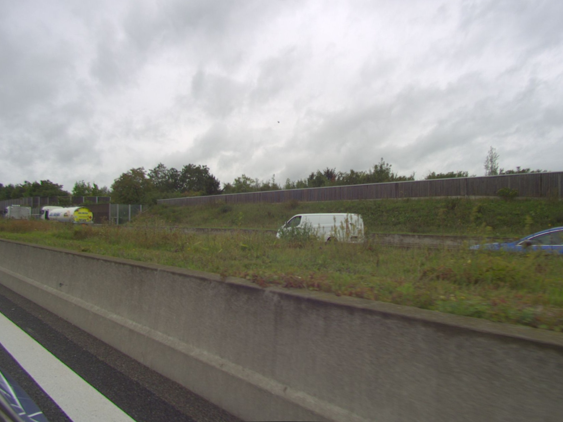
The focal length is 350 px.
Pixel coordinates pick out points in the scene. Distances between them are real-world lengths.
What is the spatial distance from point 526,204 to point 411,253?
77.3 feet

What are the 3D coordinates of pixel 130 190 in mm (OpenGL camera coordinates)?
(-29384, 3789, -68319)

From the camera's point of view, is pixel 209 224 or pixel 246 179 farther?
pixel 246 179

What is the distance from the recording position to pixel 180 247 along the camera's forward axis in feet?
22.7

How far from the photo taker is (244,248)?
686 cm

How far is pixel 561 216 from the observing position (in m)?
22.0

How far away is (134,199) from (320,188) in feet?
144

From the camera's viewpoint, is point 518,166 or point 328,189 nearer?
point 518,166

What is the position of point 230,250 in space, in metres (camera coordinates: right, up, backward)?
(-1.00, -0.75, -6.91)

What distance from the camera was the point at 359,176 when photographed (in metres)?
38.0

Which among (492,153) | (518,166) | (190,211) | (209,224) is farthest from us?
(190,211)

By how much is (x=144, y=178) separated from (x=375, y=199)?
170 ft

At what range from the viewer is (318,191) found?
38141 mm

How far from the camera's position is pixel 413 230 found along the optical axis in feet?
83.6

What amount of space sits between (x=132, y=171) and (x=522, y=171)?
2553 inches

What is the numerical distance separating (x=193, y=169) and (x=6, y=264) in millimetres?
72688

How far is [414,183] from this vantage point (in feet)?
102

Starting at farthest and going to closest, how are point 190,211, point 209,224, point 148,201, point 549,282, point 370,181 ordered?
point 148,201 > point 190,211 > point 209,224 > point 370,181 > point 549,282

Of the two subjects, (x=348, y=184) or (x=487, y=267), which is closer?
(x=487, y=267)

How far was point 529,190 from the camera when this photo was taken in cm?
2549

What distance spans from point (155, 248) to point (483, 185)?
27464 millimetres

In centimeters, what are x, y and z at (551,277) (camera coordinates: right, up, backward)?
(227, -55, -293)

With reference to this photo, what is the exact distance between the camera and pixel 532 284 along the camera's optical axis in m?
2.98
